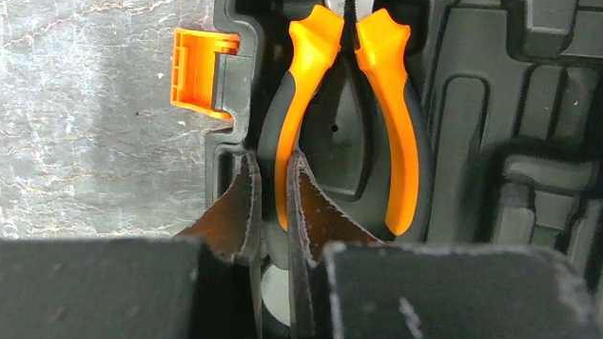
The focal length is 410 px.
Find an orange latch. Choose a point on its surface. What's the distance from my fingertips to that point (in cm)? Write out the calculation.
Where the fingertips would meet: pixel (278, 164), depth: about 14.9 cm
Orange latch: pixel (198, 44), depth: about 19.0 cm
Forward = object depth - fingertip depth = 19.0 - 14.9 = 4.1 cm
Right of the fingertips: about -3.7 cm
Down from the fingertips: about -5.1 cm
Distance = sqrt(forward^2 + right^2 + down^2) = sqrt(4.1^2 + (-3.7)^2 + (-5.1)^2) = 7.5 cm
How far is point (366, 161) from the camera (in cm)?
15.8
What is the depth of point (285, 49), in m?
0.16
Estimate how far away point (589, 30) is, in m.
0.13
